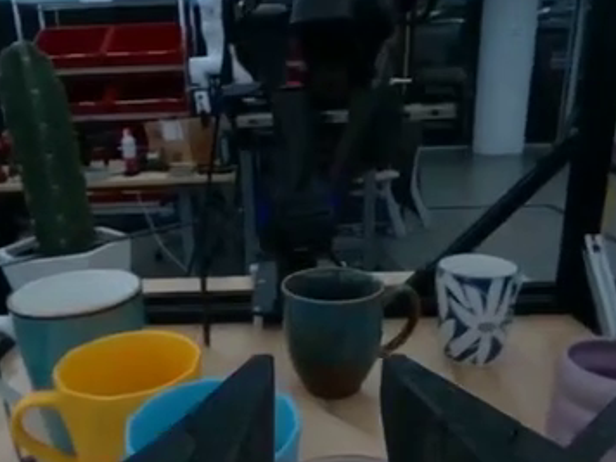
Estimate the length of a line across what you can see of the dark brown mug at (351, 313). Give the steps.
Real size: about 13.0 cm
Opposite edges: (351, 269), (351, 395)
Size in the image = 395 - 269 = 126 px
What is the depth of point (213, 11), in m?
2.541
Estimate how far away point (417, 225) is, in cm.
357.2
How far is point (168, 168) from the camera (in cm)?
326.5
